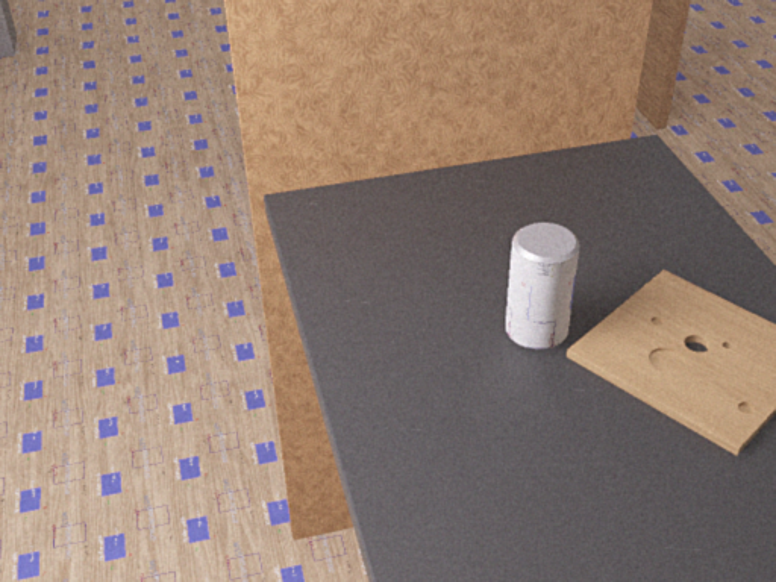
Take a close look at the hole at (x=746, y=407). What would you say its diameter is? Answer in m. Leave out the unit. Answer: 0.016
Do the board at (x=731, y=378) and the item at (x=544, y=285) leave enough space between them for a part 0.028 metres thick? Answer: no
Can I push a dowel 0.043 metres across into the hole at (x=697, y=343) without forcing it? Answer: no
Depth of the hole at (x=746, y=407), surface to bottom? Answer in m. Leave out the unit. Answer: 0.005
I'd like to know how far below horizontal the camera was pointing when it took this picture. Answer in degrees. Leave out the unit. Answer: 40
